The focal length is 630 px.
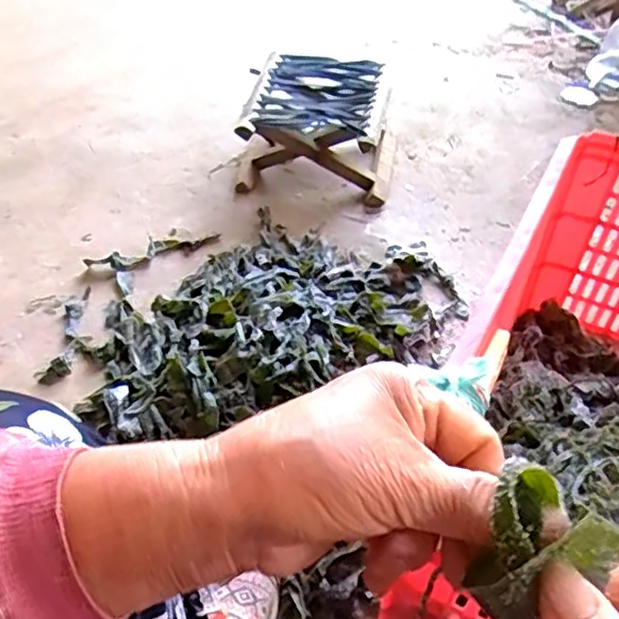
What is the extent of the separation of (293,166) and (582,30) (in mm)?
867

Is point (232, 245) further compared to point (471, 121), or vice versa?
point (471, 121)

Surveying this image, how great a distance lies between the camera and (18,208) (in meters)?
1.076

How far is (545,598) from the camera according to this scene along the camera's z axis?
0.608ft

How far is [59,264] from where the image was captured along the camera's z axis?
38.84 inches

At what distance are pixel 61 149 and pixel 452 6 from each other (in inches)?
40.30

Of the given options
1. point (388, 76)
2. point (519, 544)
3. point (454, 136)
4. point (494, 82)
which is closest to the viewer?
point (519, 544)

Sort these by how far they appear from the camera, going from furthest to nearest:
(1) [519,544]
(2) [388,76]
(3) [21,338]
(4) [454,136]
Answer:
(4) [454,136] → (2) [388,76] → (3) [21,338] → (1) [519,544]

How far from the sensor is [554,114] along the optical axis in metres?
1.295

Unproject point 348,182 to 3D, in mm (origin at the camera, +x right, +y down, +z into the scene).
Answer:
(68, -223, 1105)

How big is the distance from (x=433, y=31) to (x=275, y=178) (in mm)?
678

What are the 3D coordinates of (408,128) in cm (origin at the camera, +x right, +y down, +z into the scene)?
(19.5, -35.6, 123.6)

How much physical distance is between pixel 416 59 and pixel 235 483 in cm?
140.4

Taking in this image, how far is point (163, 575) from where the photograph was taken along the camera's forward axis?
210 millimetres

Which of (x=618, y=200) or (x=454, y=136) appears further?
(x=454, y=136)

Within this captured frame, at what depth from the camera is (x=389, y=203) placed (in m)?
1.071

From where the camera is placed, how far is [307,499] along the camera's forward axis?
0.631 feet

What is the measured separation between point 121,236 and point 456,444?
89.0 cm

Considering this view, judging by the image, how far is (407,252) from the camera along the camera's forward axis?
37.72 inches

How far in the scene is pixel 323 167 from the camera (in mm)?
1092

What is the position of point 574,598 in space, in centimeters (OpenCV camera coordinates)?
(7.7, 8.3, 18.2)

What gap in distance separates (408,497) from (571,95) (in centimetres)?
134.9
